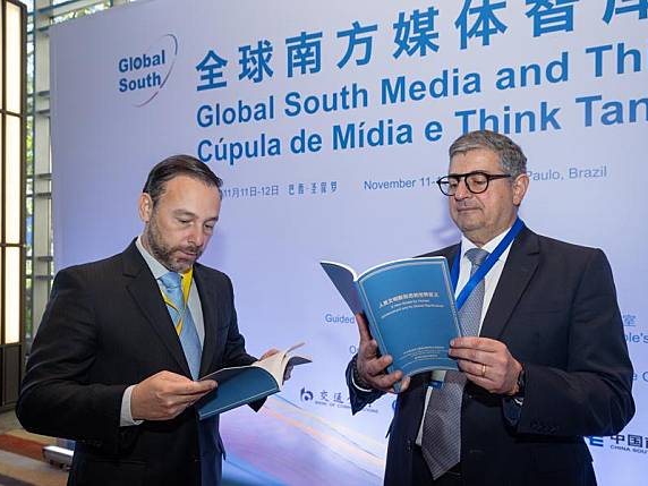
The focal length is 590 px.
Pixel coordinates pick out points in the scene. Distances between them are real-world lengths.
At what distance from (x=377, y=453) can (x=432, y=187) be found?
1297 millimetres

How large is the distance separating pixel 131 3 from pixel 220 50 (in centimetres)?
76

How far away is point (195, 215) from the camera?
166cm

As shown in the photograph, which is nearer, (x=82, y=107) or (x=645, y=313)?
(x=645, y=313)

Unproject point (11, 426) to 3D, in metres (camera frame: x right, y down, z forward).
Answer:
(-2.86, 1.68, 5.49)

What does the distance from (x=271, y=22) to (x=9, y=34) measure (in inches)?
173

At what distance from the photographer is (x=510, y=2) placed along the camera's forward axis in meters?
2.52

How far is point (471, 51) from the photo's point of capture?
2619 mm

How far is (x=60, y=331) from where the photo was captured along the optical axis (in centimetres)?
157

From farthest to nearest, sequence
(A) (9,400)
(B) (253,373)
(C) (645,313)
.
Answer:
1. (A) (9,400)
2. (C) (645,313)
3. (B) (253,373)

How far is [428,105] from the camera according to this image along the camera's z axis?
2723 millimetres

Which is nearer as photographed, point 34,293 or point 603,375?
point 603,375

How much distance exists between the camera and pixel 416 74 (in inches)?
108

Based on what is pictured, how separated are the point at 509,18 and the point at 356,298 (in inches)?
66.7

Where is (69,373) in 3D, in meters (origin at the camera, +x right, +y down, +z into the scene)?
(-0.66, 0.34, 1.55)

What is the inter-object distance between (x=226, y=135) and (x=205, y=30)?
2.06ft

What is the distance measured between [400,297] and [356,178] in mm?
1653

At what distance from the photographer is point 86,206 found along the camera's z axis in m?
3.84

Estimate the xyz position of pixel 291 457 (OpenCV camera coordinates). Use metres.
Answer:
(-0.17, 1.13, 3.15)

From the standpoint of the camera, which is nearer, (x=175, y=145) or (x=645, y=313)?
(x=645, y=313)

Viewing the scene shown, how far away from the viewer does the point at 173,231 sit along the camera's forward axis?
166 cm

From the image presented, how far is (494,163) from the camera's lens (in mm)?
1694

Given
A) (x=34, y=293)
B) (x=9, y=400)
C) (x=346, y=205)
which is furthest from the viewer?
(x=34, y=293)
